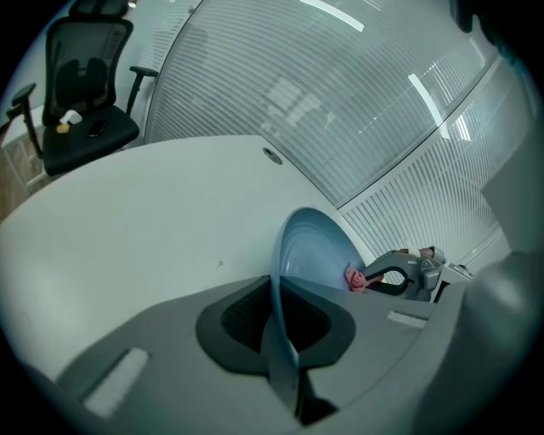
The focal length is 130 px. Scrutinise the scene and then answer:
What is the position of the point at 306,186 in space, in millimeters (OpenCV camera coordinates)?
(99, -87, 364)

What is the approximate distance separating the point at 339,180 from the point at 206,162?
1.405 ft

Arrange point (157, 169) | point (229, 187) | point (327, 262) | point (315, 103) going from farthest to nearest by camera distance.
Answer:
point (315, 103) → point (327, 262) → point (229, 187) → point (157, 169)

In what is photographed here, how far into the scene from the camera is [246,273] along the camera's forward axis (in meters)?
0.111

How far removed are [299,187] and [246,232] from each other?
0.755ft

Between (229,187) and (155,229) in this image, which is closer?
(155,229)

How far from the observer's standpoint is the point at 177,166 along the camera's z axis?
0.394ft

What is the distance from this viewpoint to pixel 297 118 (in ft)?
1.158

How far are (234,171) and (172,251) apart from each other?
0.141 metres

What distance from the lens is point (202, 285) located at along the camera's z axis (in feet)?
0.269

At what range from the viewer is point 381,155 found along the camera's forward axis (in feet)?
1.089

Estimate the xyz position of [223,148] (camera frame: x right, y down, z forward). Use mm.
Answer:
(-85, -119, 200)

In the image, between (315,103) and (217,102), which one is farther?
(217,102)

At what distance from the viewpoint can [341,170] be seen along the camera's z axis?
1.318ft

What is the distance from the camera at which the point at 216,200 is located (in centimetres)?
13.4

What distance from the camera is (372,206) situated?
1.400 feet

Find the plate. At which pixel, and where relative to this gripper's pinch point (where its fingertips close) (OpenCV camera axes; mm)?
(312, 247), offset (47, -10, 61)

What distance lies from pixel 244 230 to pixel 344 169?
421 mm
